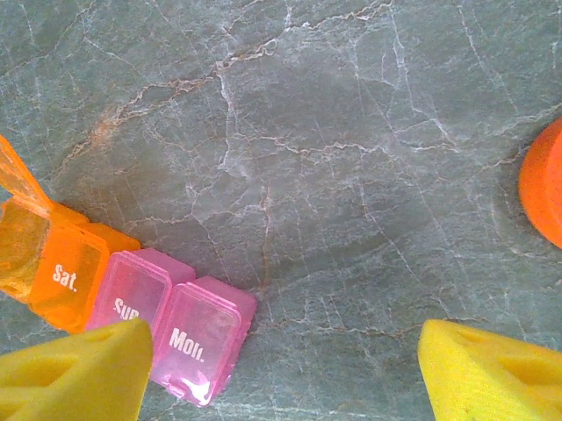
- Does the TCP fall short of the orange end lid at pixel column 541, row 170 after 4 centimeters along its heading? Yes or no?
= no
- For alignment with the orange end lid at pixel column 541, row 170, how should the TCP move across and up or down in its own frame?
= right by 7.7 centimeters / up by 3.8 centimeters
